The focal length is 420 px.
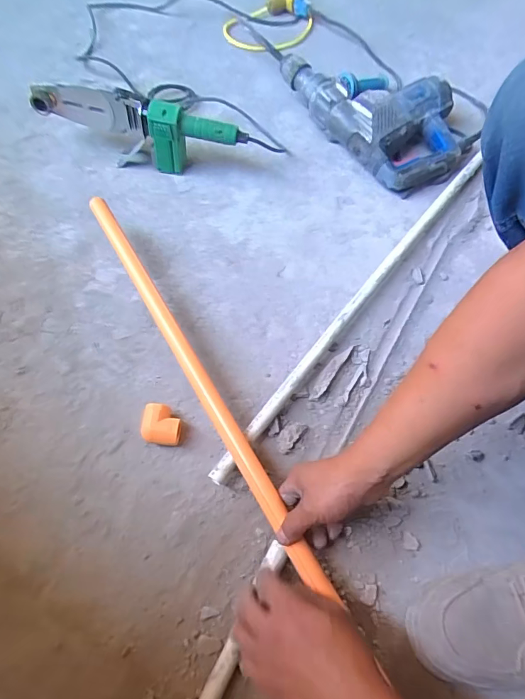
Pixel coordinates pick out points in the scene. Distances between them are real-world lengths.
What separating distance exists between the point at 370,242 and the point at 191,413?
0.449 m

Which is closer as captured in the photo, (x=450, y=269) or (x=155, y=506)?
(x=155, y=506)

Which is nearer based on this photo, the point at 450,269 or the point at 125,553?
the point at 125,553

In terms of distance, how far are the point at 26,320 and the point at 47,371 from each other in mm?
104

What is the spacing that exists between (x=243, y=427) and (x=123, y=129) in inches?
22.79

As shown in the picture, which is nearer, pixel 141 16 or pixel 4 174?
pixel 4 174

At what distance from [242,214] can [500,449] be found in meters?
0.567

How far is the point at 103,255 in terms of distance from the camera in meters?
0.701

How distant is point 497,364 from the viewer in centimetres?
33.9

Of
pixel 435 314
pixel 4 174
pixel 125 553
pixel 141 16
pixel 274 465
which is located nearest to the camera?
pixel 125 553

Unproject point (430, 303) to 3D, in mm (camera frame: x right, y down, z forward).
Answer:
(282, -77, 697)

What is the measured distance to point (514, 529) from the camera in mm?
542

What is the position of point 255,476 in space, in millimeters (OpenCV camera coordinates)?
(-8, 152, 496)

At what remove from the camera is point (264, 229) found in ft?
2.478

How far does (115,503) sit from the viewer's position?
521 mm

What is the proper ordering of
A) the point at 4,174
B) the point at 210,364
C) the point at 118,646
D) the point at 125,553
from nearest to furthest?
1. the point at 118,646
2. the point at 125,553
3. the point at 210,364
4. the point at 4,174

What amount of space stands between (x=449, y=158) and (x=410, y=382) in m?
0.634

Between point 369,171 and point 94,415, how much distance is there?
0.663 metres

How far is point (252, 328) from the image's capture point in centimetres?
64.9

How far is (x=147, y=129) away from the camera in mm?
733

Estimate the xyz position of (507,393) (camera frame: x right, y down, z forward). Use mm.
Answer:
(205, 37, 347)

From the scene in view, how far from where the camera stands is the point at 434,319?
27.24 inches

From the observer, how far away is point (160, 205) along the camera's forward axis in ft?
2.517
